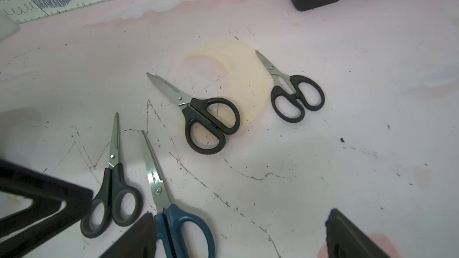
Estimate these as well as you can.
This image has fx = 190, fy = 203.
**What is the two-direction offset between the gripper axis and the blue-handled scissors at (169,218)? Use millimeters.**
left by 68 millimeters and down by 82 millimeters

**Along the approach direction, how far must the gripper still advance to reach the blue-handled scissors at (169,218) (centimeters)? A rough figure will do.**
6 centimeters

